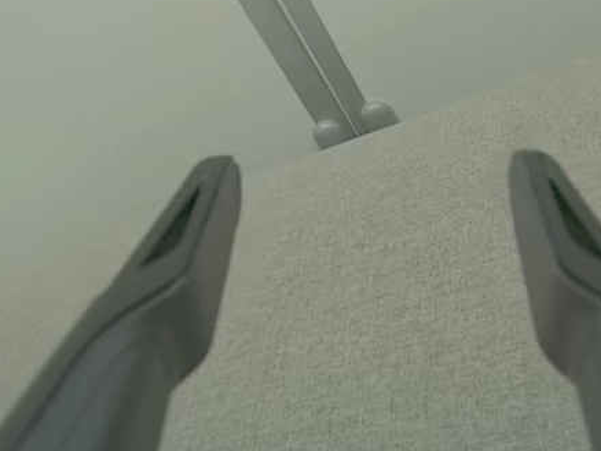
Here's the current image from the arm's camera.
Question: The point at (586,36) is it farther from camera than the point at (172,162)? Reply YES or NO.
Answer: NO

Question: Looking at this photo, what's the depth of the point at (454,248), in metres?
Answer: about 0.332 metres

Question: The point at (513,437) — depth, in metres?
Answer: about 0.245 metres

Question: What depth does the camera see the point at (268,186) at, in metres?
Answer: about 0.498 metres

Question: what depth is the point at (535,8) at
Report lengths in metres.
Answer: about 0.716 metres

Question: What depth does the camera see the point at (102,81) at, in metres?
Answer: about 0.870 metres

